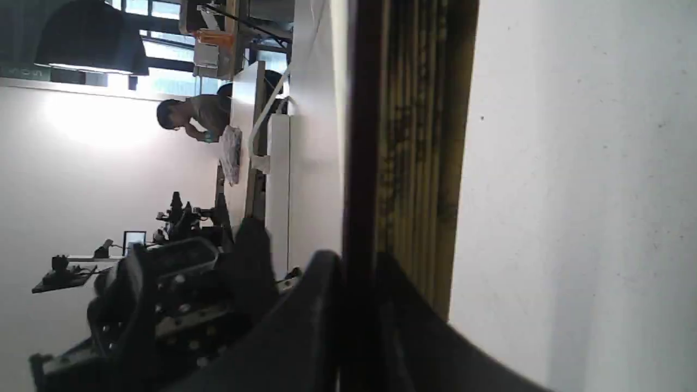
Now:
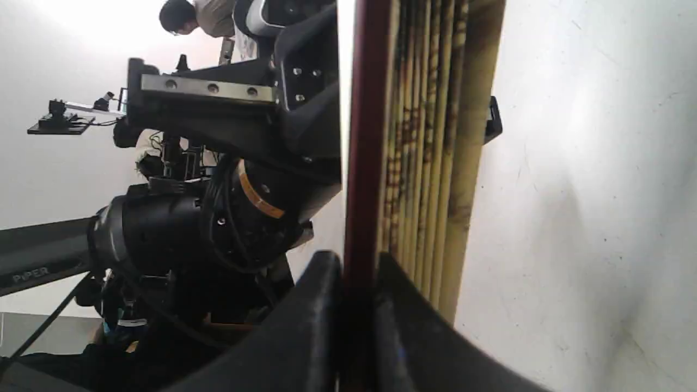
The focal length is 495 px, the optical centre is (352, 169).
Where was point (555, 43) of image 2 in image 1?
hidden
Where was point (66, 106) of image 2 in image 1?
[68, 260]
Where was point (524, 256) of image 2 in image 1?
hidden
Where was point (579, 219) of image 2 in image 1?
hidden
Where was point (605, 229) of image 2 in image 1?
hidden
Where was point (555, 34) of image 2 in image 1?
hidden
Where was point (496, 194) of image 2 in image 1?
hidden
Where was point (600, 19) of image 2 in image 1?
hidden
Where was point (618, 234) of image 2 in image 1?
hidden
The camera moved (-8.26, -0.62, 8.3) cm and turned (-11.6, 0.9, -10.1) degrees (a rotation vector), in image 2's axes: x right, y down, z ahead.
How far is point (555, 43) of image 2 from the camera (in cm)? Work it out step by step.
In image 1: hidden, so can't triangulate
Estimated depth ≈ 30.3 cm
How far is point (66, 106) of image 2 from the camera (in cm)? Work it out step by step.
In image 1: (68, 260)
Lens distortion: small
Corrected for the turn = (68, 260) rotated by (11.6, -0.9, 10.1) degrees = (57, 108)
Parallax in x = 57 − 66 = -9 px, too small to triangulate
Estimated depth ≈ 194.8 cm
